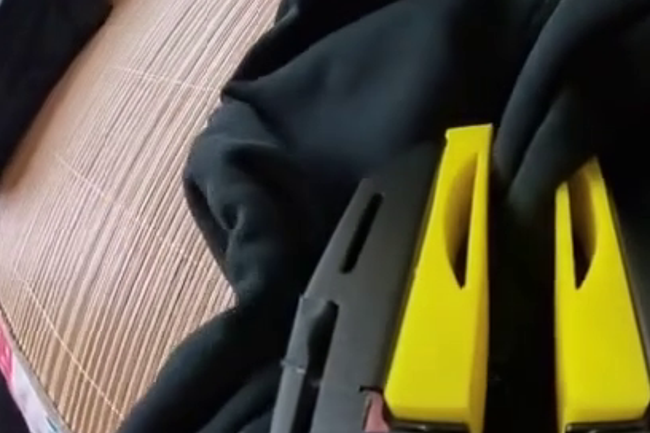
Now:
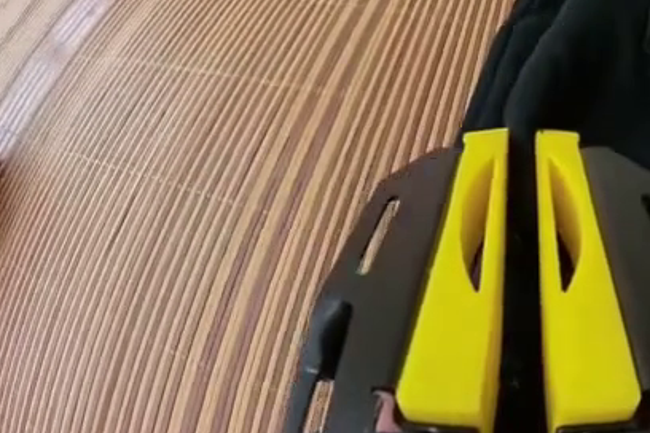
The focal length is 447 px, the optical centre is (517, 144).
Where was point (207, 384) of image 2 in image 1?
[248, 4]
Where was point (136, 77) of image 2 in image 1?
out of view
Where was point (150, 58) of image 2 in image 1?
out of view
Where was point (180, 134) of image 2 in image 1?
out of view
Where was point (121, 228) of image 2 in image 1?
out of view
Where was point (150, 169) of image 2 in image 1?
out of view
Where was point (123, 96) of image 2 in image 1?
out of view
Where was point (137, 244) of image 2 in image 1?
out of view
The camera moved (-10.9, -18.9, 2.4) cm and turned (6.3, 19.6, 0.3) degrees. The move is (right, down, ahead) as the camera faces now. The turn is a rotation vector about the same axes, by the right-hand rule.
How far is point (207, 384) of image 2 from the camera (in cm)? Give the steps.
In image 1: (248, 4)
Lens distortion: too large to triangulate
Estimated depth ≈ 17.5 cm
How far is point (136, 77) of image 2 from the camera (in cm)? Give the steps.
In image 1: out of view, so can't triangulate
Estimated depth ≈ 26.7 cm
